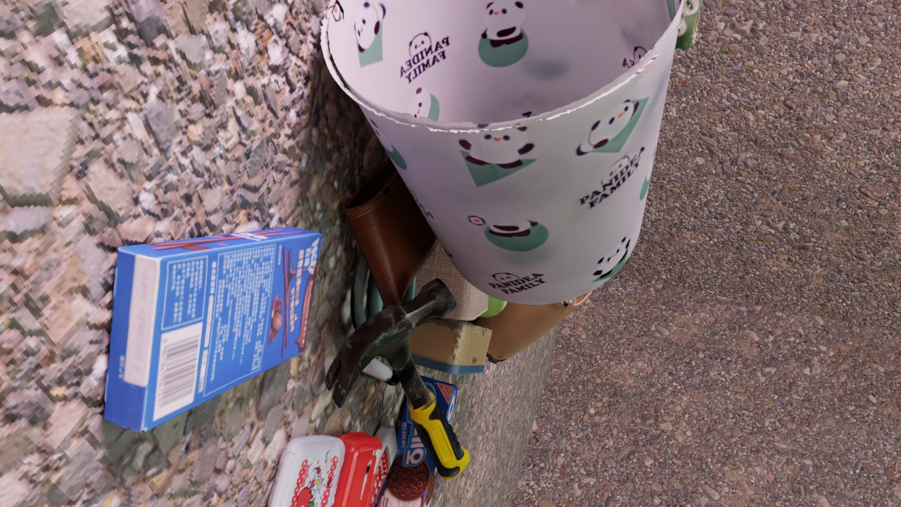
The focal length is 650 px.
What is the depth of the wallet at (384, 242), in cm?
56.9
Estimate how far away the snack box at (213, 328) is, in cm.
36.8
